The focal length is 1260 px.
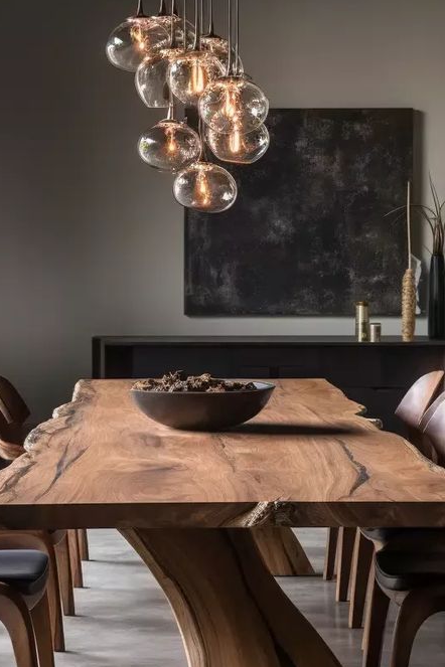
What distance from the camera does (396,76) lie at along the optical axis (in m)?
8.85

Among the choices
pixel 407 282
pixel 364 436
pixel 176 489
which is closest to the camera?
pixel 176 489

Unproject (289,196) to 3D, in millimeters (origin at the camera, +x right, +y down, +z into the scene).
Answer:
(466, -955, 8815)

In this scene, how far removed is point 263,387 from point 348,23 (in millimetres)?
5427

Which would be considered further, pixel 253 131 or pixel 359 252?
pixel 359 252

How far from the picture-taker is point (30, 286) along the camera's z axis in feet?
29.2

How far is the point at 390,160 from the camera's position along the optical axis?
8841 millimetres

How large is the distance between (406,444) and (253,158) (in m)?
1.25

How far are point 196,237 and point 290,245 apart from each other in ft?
2.15

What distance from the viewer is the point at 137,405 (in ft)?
12.6

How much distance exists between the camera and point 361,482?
2.89 metres

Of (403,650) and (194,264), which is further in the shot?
(194,264)

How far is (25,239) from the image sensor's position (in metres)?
8.86

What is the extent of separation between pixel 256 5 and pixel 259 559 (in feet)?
20.3

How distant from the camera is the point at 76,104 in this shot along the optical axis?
8839mm

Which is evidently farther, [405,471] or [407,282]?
[407,282]

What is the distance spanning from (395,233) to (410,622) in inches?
231

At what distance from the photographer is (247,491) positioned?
2.76 metres

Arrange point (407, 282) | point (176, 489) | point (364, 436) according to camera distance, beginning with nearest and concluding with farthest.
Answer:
point (176, 489)
point (364, 436)
point (407, 282)

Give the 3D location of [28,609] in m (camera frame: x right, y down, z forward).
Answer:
(-0.49, 0.69, 3.15)

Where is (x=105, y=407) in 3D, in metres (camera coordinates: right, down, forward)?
(-0.42, 0.27, 4.56)

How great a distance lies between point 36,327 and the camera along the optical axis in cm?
889

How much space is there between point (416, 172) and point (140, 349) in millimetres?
2354
